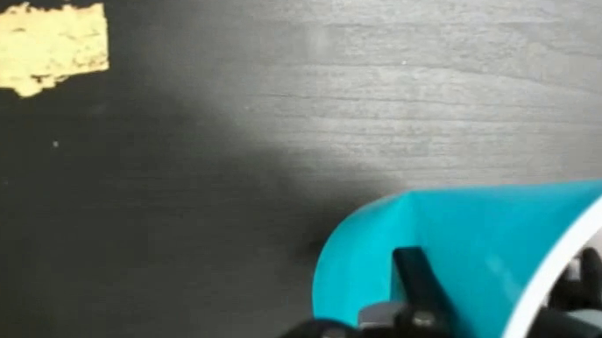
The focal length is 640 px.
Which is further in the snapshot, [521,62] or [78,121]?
[521,62]

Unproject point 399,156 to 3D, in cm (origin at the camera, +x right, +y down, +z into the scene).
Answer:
(4.1, -0.5, 26.8)

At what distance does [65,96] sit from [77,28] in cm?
2.6

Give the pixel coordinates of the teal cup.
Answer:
[504, 231]

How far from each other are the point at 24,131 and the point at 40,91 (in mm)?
17

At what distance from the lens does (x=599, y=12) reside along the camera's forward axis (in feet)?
0.907

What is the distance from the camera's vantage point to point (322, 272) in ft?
0.816

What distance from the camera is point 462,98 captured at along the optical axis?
10.63 inches

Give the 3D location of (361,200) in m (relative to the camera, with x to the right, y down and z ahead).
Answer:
(0.025, 0.013, 0.267)

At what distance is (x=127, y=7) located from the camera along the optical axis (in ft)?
0.819

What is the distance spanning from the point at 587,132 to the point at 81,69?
0.210 meters

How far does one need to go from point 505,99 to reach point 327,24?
0.081 meters

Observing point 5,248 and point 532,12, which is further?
point 532,12

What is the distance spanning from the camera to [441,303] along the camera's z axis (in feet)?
0.440

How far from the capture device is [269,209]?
0.857ft

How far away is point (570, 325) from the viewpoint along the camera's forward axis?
0.399 feet

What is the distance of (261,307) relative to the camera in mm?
263
